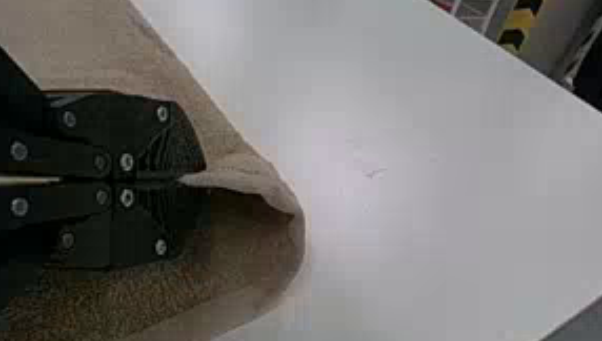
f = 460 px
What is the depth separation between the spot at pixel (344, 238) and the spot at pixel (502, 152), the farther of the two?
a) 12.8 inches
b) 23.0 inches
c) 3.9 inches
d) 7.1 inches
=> c) 3.9 inches
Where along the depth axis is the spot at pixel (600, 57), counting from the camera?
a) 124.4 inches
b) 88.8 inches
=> b) 88.8 inches
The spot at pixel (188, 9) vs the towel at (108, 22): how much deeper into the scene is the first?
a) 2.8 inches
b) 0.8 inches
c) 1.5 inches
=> a) 2.8 inches
